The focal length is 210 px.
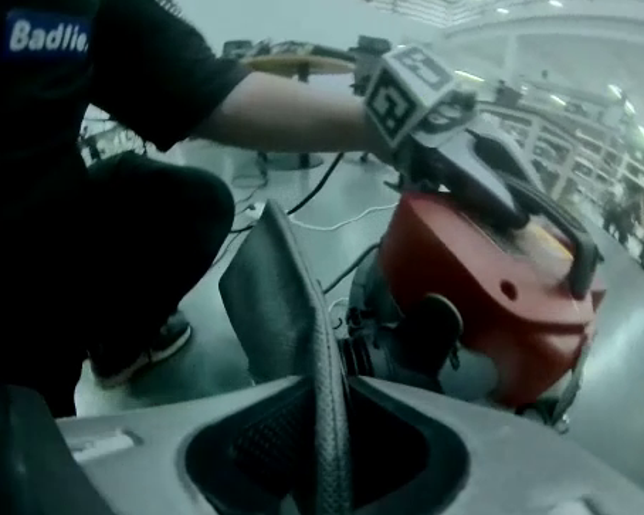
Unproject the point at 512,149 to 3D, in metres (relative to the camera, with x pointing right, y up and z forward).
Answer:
(0.192, 0.113, 0.157)

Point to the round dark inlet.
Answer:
[433, 328]

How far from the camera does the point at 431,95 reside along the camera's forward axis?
0.462 ft

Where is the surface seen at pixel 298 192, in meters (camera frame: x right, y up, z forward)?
(-0.141, 0.389, 1.238)

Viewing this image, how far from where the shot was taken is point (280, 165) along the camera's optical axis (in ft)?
5.34

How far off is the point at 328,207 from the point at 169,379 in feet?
3.17

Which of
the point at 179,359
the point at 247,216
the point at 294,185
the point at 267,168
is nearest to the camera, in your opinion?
the point at 179,359

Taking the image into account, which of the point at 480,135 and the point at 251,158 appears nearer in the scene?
the point at 480,135

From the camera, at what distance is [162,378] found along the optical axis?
442mm

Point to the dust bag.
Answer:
[284, 300]

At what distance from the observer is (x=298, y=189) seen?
4.159 feet

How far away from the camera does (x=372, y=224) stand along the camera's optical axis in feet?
3.18

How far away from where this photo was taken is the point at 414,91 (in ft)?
0.47

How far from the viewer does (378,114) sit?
0.19 m

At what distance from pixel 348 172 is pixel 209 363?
1487mm

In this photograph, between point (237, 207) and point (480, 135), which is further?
point (237, 207)

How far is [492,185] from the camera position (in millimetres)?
140

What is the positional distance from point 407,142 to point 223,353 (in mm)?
601

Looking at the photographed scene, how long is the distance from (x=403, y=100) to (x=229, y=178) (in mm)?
1542
